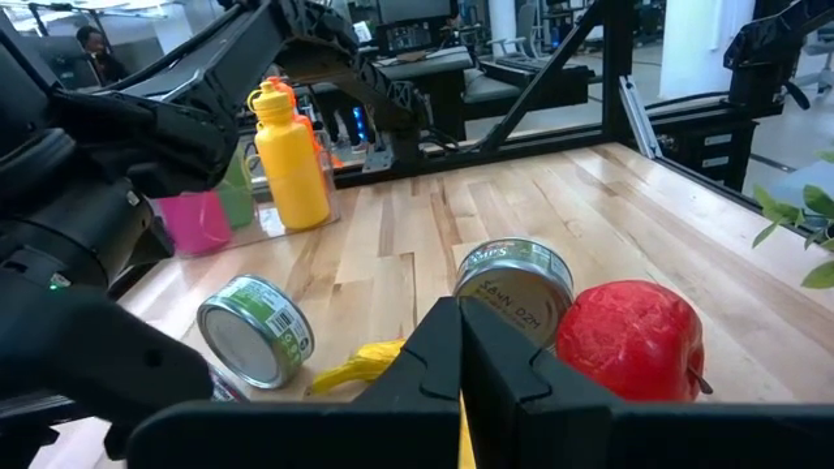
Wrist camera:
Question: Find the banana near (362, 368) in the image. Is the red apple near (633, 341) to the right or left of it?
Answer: right

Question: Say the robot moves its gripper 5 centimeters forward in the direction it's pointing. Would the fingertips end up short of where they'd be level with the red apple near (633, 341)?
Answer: yep

